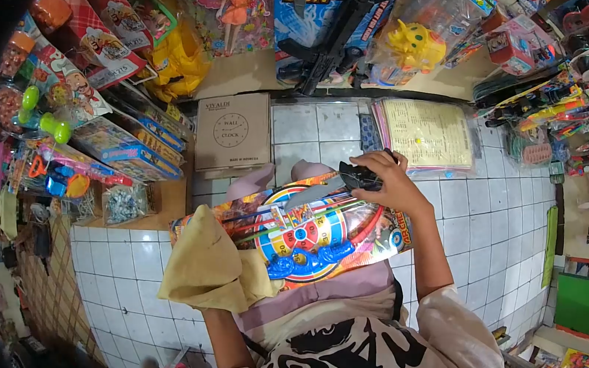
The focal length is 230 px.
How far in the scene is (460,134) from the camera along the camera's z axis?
92.9cm

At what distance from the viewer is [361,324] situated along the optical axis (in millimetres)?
266

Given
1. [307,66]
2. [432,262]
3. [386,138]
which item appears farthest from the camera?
[386,138]

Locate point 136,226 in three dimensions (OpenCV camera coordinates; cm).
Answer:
(-67.5, 15.9, 78.4)

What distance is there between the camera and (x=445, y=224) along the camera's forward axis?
94.4 cm

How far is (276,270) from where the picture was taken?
14.45 inches

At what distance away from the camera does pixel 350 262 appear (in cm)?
38.3

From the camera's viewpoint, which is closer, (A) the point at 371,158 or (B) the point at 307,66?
(A) the point at 371,158

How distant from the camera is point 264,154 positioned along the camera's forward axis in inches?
35.78

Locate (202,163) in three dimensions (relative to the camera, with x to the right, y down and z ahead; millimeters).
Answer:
(-380, -87, 880)

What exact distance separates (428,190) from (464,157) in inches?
11.58

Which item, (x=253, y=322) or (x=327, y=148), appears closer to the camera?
(x=253, y=322)

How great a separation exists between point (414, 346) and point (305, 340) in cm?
16.0

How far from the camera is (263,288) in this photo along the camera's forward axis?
0.36 meters

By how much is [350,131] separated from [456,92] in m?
0.59

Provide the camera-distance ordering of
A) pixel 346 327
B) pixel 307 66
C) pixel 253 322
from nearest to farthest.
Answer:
1. pixel 346 327
2. pixel 253 322
3. pixel 307 66

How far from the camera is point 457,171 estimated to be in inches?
37.26

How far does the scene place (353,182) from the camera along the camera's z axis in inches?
15.54

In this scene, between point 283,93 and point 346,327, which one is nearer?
point 346,327

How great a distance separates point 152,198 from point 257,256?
2.157ft

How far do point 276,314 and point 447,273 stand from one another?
322 millimetres

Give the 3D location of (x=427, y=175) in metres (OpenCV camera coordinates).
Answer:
(0.628, -0.049, 0.955)

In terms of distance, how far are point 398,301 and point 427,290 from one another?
0.269 ft
